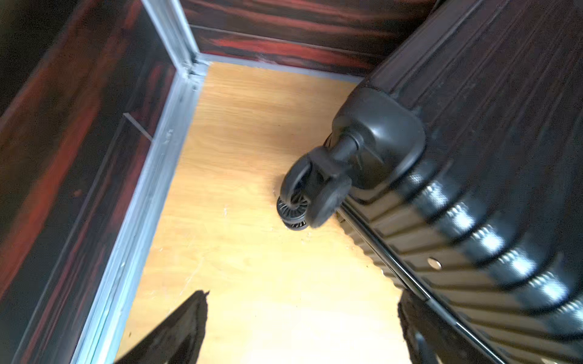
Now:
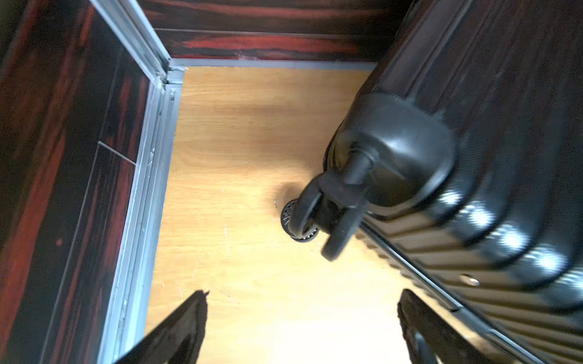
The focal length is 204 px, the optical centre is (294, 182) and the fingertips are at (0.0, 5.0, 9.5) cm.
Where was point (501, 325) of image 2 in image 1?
[463, 316]
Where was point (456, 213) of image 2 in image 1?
[420, 191]
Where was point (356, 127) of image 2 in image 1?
[347, 113]
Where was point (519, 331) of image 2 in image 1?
[478, 322]
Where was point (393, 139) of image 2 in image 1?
[376, 126]
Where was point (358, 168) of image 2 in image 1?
[345, 148]
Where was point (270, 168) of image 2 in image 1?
[273, 160]
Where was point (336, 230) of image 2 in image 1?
[319, 196]
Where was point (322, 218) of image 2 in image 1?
[310, 191]
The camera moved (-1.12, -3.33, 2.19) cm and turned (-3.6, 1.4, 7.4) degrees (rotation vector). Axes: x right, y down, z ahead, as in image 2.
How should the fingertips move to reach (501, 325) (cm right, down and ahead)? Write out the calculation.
Match in image 1: (463, 316)
Lens distortion: small
Without the rotation = (463, 316) rotated by (3.6, -1.4, -7.4) degrees = (463, 275)
Shift in y = 275 - 325 = -50 px
Pixels from centre = 275 - 182 = 93 px
Depth = (focal length × move down - pixels from centre × move ahead) / shift = (204 × (-3.33) - 93 × 2.19) / (-50) = (-679.32 - 203.67) / (-50) = -882.99 / (-50) = 17.7 cm
Right of the camera ≈ 18.1 cm
Down from the camera ≈ 11.7 cm
From the fingertips = (right, down, depth) - fingertips = (18.1, 11.7, 17.7) - (0.0, 5.0, 9.5) = (18.1, 6.7, 8.2) cm
If I closed now, would that point be between the fingertips? no
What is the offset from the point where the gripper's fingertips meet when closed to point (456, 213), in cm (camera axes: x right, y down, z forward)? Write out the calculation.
Match in image 1: (420, 191)
Lens distortion: small
Without the rotation = (420, 191) rotated by (3.6, -1.4, -7.4) degrees = (413, 162)
Shift in y = 162 - 213 = -51 px
Pixels from centre = 162 - 182 = -20 px
Depth = (focal length × move down - pixels from centre × move ahead) / shift = (204 × (-3.33) - (-20) × 2.19) / (-51) = (-679.32 - (-43.8)) / (-51) = -635.52 / (-51) = 12.5 cm
Right of the camera = (x - centre x) × depth / focal length = (456 - 294) × 12.5 / 204 = 9.9 cm
Down from the camera = (y - centre y) × depth / focal length = (213 - 182) × 12.5 / 204 = 1.9 cm
From the fingertips = (right, down, depth) - fingertips = (9.9, 1.9, 12.5) - (0.0, 5.0, 9.5) = (9.9, -3.1, 3.0) cm
If I closed now, would that point be between the fingertips? no
